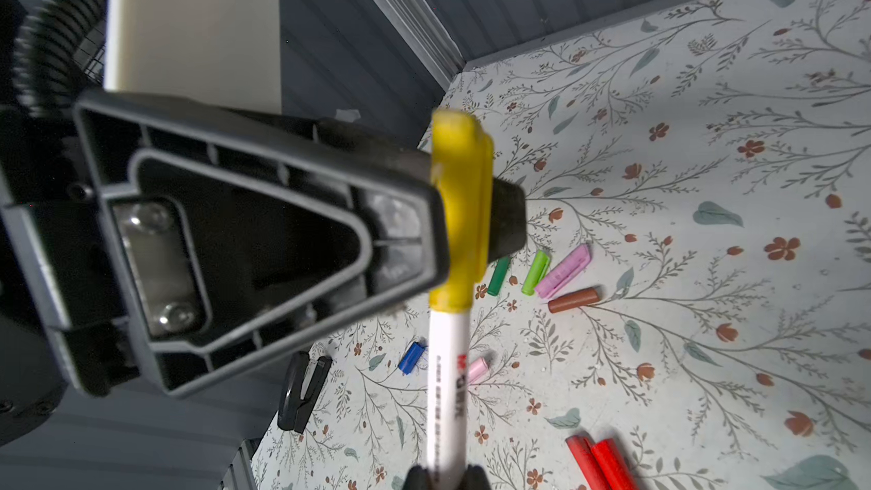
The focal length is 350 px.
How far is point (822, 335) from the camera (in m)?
0.193
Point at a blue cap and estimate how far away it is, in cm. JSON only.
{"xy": [412, 356], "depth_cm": 38.9}
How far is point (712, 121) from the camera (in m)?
0.281
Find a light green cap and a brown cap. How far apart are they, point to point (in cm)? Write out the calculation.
Light green cap: pixel (536, 271), depth: about 32.6 cm
Brown cap: pixel (572, 299), depth: about 29.0 cm
Offset across the image: about 3.2 cm
Depth offset = 32.6 - 29.0 = 3.6 cm
Total distance = sqrt(offset across the image^2 + depth offset^2) = sqrt(3.2^2 + 3.6^2) = 4.8 cm
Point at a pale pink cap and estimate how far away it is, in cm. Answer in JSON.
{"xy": [478, 369], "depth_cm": 32.0}
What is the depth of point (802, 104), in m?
0.244
